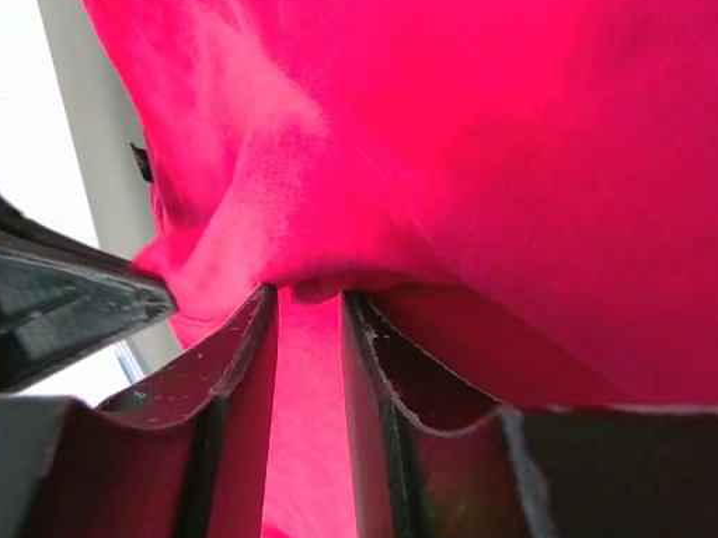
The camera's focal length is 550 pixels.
Distance from the claw tips to the red cloth located at <470, 98> is estimated at 73 mm.
